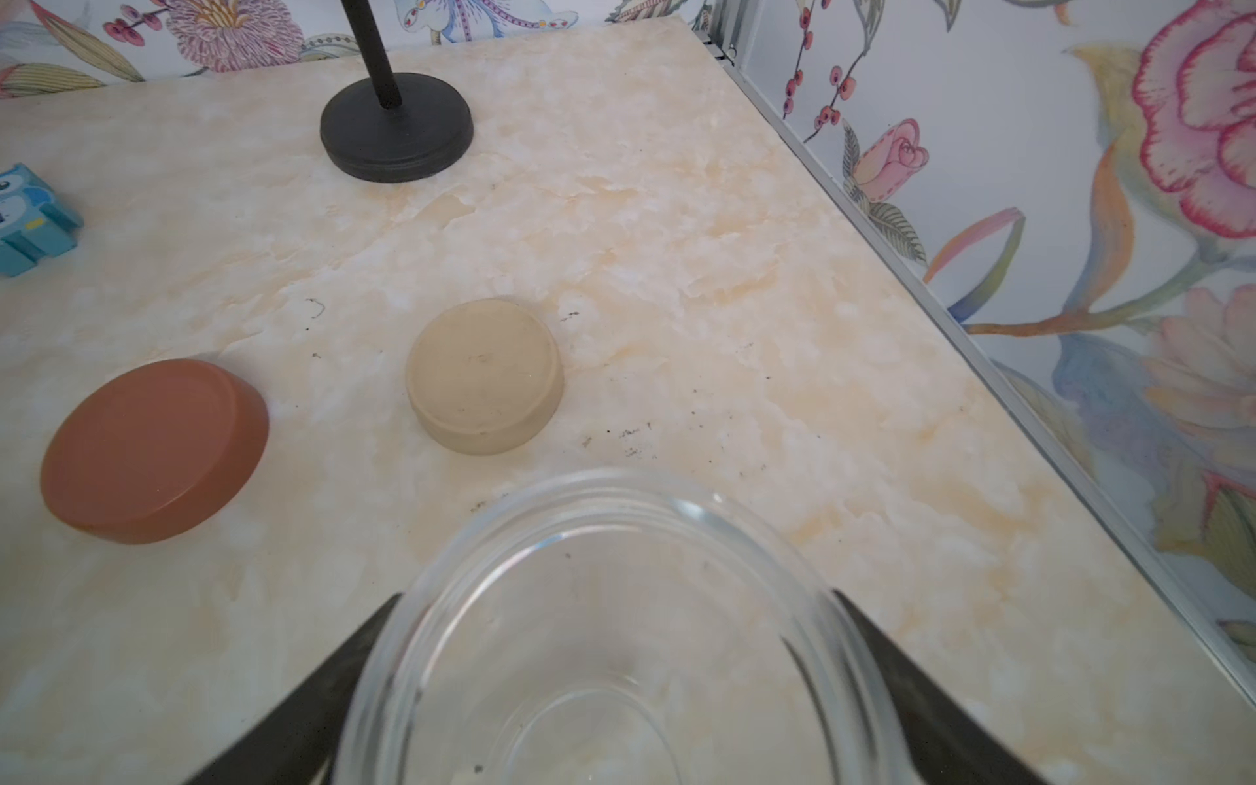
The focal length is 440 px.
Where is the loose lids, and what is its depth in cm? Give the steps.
Position in the image: (483, 375)
Edge pixels: (414, 411), (556, 343)
Size in the image = √((556 - 414)² + (411 - 343)²) = 157 px
Real size ≈ 8.0 cm
Distance = focal length × real size / size in the image = 440 × 8.0 / 157 = 22.4 cm
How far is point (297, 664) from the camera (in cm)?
18.5
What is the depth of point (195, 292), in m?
0.269
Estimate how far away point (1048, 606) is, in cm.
21.7
